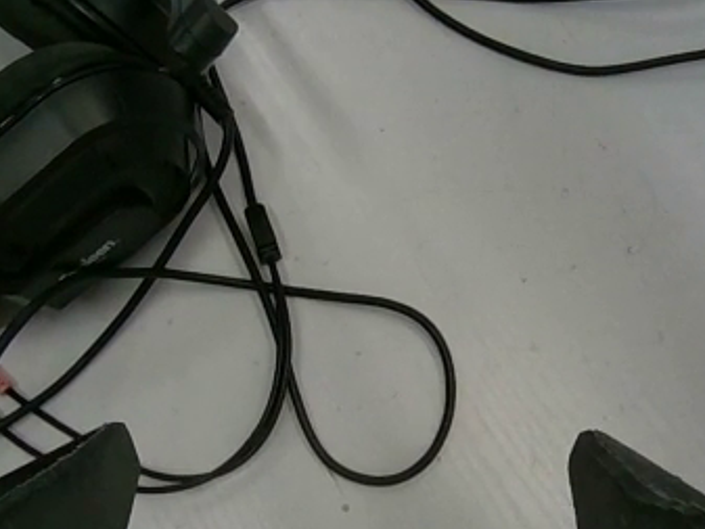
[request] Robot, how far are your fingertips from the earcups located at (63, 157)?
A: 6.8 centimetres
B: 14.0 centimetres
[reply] B
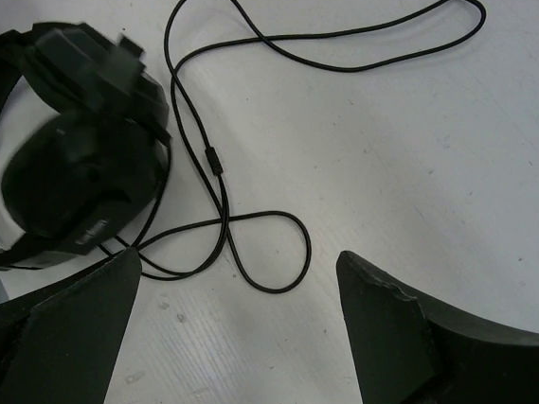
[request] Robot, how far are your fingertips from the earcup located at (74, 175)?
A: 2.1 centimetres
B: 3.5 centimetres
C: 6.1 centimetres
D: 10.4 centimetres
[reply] D
